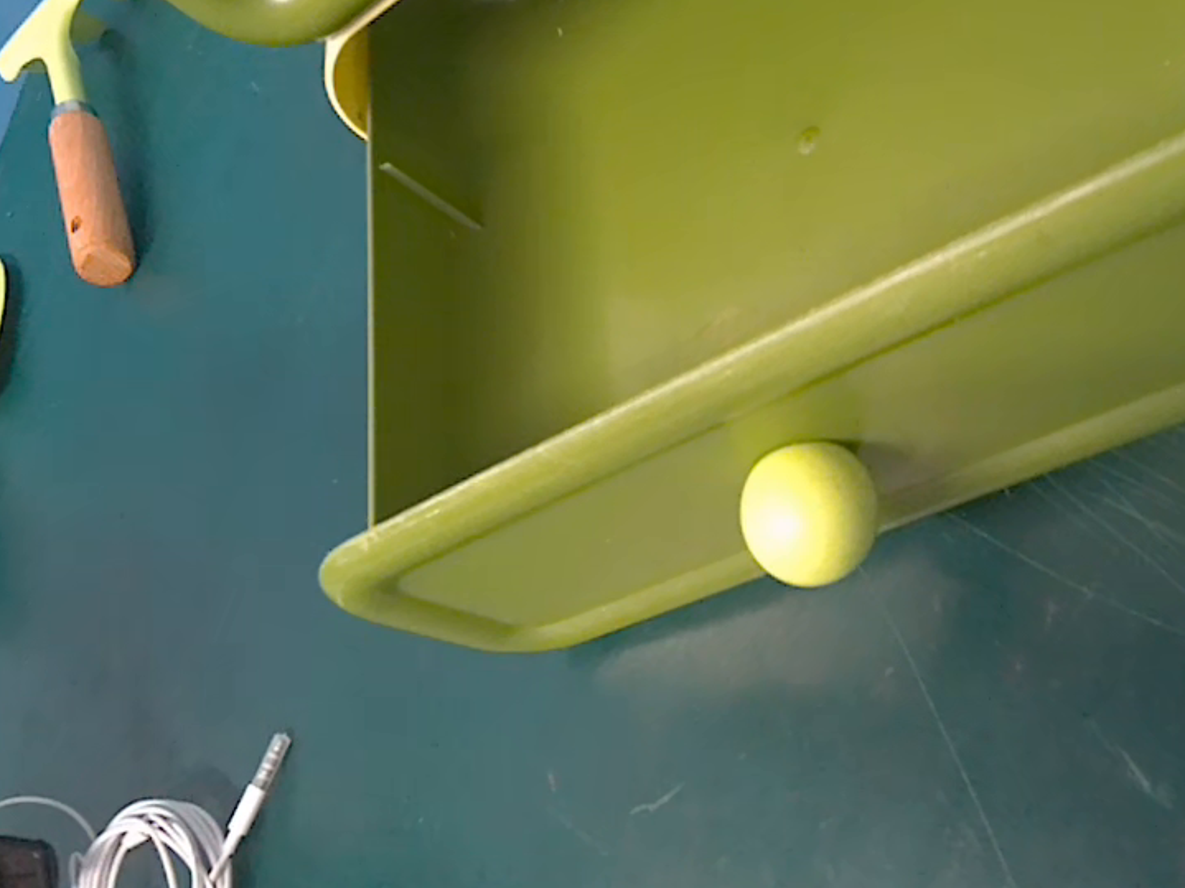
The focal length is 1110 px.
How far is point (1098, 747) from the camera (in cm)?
19.4
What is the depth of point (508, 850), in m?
0.26
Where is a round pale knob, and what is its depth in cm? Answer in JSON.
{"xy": [806, 511], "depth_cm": 18.4}
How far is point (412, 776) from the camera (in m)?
0.29
